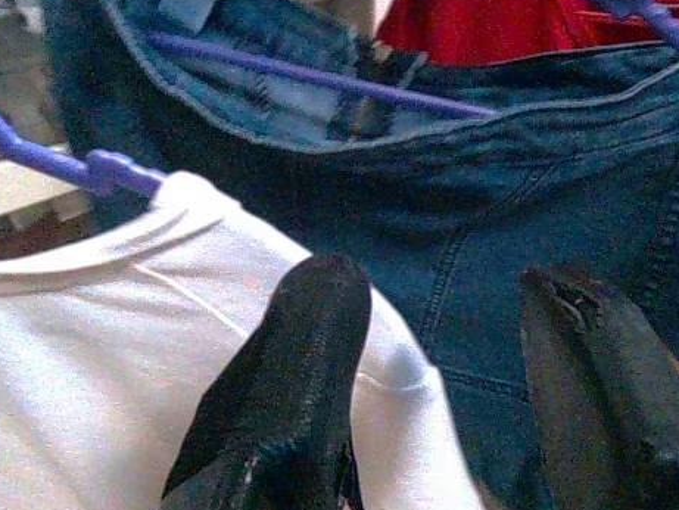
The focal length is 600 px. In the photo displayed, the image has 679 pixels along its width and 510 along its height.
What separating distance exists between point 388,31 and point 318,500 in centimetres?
41.3

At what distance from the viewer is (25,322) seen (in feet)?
0.59

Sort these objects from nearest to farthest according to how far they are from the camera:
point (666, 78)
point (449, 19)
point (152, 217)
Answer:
point (152, 217)
point (666, 78)
point (449, 19)

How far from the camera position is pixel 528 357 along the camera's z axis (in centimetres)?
9.3

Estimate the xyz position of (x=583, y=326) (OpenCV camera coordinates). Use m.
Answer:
(0.031, 0.009, 0.074)

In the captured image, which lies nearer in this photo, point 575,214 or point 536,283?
point 536,283

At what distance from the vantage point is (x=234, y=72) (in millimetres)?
293

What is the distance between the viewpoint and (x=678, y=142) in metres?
0.23

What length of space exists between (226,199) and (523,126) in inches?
4.87

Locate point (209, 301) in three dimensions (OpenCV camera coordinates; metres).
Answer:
(-0.037, 0.013, 0.175)

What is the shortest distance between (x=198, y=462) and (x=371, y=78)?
0.27m

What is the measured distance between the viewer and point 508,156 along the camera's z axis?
235mm

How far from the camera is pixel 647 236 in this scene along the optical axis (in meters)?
0.25

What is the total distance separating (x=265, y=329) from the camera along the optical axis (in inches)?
3.05

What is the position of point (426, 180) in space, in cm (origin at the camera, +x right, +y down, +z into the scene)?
(3.5, -3.0, 24.2)

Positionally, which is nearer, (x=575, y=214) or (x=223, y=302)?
(x=223, y=302)

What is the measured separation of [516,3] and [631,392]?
0.40m

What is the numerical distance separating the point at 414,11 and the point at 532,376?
37.9cm

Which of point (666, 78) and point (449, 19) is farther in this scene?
point (449, 19)

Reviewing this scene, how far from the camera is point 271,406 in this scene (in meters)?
0.07

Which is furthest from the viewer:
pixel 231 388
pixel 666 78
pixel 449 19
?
pixel 449 19

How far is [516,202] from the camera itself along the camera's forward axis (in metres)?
0.25

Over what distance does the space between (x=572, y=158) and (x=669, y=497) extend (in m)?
0.20
